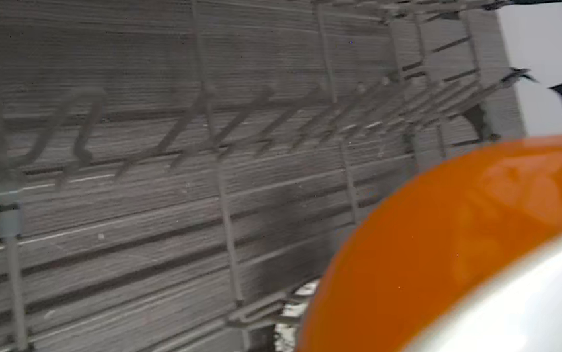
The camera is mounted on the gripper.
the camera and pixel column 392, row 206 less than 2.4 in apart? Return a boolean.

False

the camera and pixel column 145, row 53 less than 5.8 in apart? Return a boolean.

False

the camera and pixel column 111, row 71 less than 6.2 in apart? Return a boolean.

False

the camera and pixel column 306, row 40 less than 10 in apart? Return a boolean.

False

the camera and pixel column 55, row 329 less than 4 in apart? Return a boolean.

False

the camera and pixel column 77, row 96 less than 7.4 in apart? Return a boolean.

False

